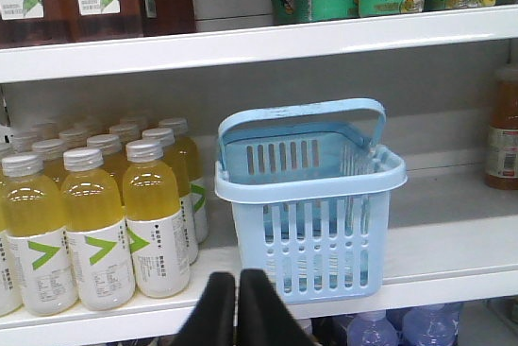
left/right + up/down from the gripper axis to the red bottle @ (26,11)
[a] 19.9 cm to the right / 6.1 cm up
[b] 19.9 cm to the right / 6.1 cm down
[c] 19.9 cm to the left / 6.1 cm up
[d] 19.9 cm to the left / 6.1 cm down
c
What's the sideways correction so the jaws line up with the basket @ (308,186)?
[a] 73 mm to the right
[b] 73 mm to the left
a
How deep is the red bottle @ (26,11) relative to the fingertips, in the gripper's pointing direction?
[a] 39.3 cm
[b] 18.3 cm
a
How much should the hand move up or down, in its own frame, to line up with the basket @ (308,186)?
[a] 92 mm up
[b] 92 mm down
b
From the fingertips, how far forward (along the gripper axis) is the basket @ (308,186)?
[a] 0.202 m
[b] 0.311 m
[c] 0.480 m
b
